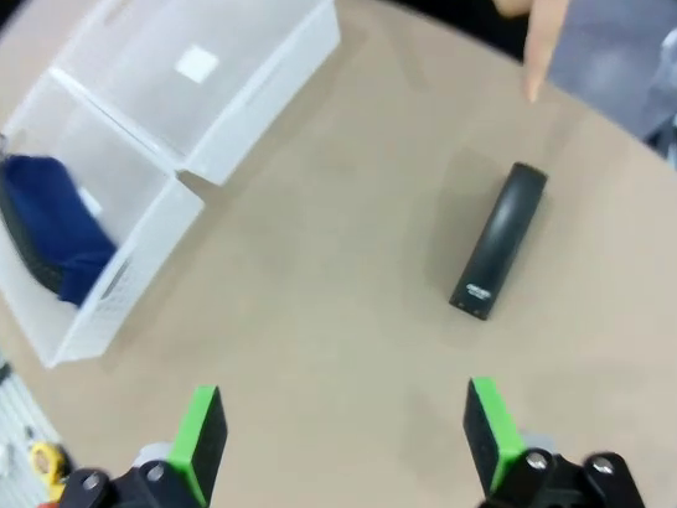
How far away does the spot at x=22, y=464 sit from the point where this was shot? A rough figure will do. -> 57 centimeters
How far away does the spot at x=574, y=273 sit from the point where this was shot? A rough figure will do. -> 33 centimeters
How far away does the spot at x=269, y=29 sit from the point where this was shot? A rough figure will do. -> 44 centimeters
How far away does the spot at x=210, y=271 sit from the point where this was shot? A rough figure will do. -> 40 centimeters
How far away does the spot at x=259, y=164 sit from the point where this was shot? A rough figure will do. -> 41 centimeters
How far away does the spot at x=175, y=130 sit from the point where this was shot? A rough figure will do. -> 44 centimeters
